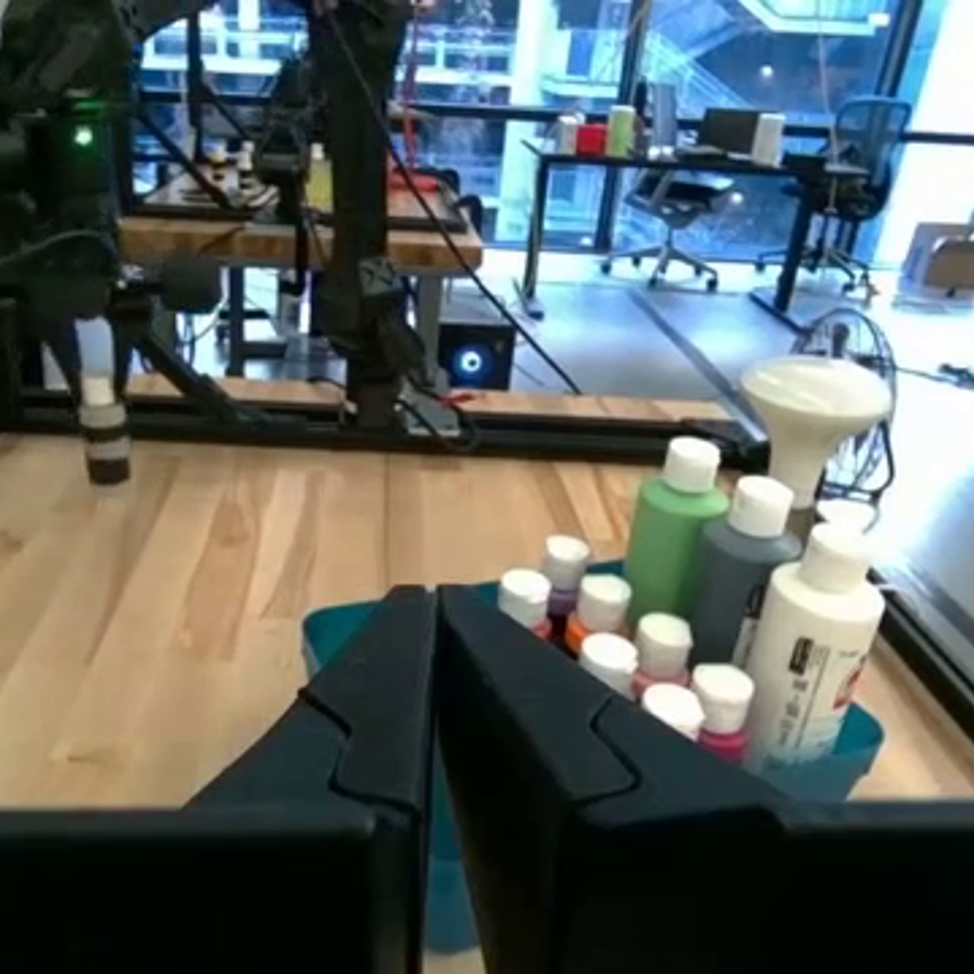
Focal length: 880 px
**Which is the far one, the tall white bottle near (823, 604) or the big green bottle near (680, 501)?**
big green bottle

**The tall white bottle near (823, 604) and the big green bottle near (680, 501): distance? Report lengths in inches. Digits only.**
4.0

